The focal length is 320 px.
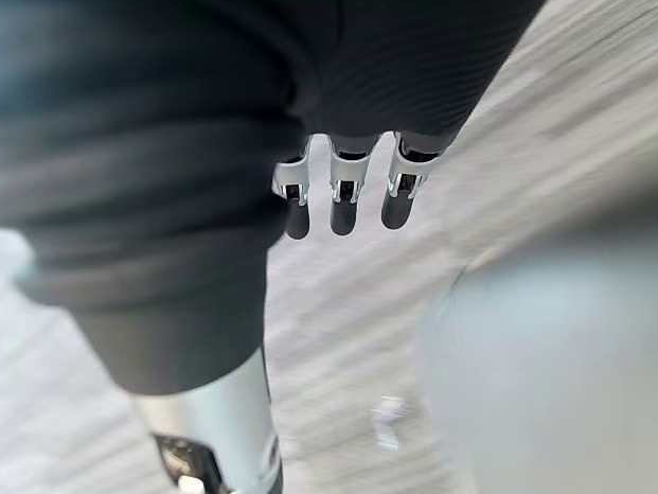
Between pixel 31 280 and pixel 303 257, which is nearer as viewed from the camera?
pixel 31 280

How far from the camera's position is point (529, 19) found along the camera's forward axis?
66mm

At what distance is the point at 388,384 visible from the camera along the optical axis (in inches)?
23.45

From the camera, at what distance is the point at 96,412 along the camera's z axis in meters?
1.002

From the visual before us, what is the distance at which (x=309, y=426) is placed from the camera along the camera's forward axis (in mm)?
648

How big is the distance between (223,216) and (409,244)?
60.4 cm

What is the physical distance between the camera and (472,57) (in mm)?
67

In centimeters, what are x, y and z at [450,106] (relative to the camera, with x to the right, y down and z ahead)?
(3.0, -3.5, 8.2)

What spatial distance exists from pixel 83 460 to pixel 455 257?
1.286 metres

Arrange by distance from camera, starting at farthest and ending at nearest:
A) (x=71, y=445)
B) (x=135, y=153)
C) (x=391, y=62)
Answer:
1. (x=71, y=445)
2. (x=391, y=62)
3. (x=135, y=153)

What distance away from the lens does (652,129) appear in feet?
1.677

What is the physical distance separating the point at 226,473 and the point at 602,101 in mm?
738

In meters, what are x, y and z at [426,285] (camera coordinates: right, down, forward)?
(0.181, 0.072, 0.598)

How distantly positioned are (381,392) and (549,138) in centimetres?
54.1

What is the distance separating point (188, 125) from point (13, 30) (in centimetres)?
2.0

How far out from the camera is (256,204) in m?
0.053

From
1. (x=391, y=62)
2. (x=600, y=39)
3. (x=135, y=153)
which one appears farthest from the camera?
(x=600, y=39)

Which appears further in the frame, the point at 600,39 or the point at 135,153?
the point at 600,39

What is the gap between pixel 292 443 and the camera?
2.159ft

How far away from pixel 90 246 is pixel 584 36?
2.668 feet

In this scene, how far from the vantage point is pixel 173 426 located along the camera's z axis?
5.8 cm

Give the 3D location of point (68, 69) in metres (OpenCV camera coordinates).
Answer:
(-0.029, -0.020, 0.036)

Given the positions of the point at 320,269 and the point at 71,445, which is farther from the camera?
the point at 71,445
